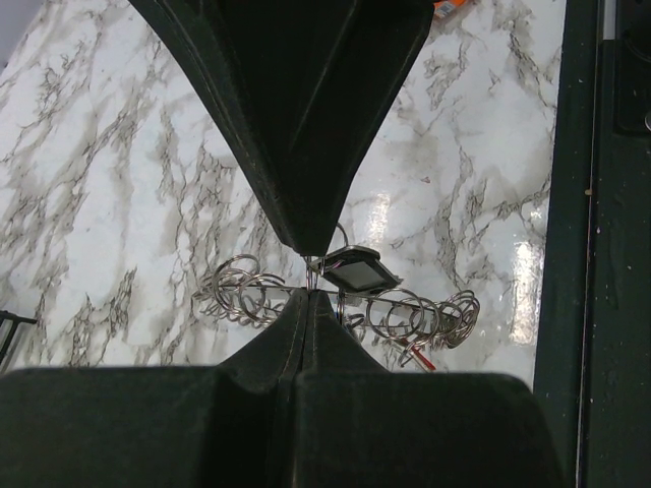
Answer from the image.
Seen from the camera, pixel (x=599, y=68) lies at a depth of 0.384 metres.
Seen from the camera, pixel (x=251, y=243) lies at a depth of 0.388 metres.
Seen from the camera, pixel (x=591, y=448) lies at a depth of 0.284 metres.
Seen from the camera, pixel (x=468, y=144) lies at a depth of 0.381 metres.
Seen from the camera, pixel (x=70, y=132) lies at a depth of 0.485 metres.
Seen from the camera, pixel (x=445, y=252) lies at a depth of 0.350 metres.
